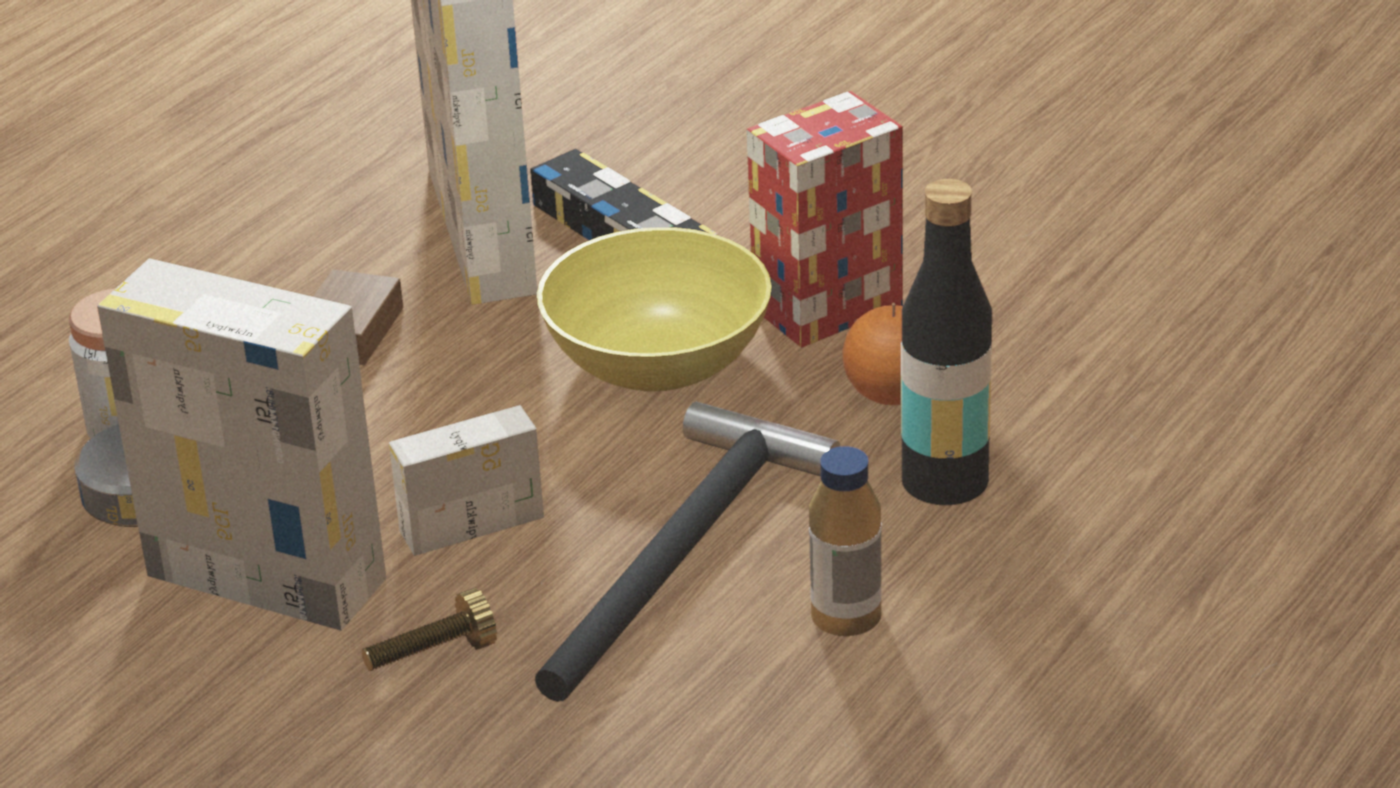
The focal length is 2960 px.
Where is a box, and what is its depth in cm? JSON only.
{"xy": [245, 441], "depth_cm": 186.3}
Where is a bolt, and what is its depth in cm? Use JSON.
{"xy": [439, 632], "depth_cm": 188.3}
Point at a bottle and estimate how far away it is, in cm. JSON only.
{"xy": [946, 359], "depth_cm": 194.0}
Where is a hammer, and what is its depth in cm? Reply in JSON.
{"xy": [680, 531], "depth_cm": 195.8}
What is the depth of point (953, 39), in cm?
254.5
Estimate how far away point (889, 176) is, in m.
2.136
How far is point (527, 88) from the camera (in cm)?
250.4
